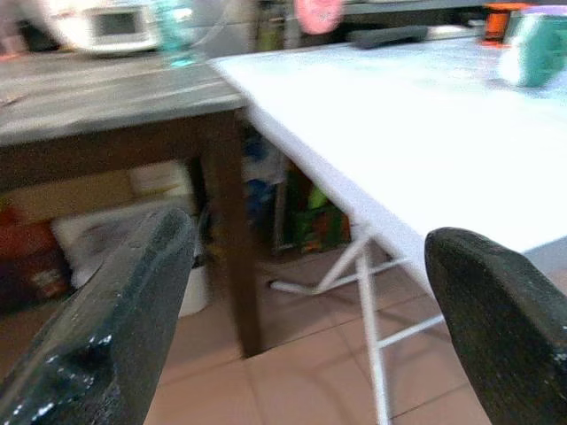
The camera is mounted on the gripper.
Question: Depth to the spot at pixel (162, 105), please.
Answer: About 0.522 meters from the camera.

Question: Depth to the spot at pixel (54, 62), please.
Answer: About 0.807 meters from the camera.

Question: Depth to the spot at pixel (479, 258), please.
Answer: About 0.076 meters from the camera.

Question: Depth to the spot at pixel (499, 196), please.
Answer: About 0.291 meters from the camera.

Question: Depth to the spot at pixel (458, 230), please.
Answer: About 0.094 meters from the camera.

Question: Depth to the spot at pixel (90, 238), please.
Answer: About 0.964 meters from the camera.

